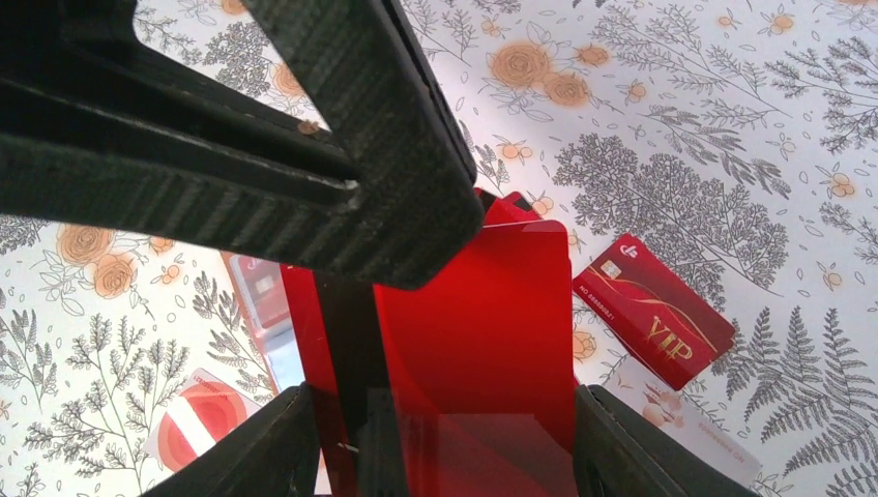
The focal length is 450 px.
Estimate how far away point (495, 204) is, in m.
0.30
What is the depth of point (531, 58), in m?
0.34
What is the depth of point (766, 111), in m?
0.31
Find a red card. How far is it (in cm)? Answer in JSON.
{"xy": [672, 330], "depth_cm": 26.2}
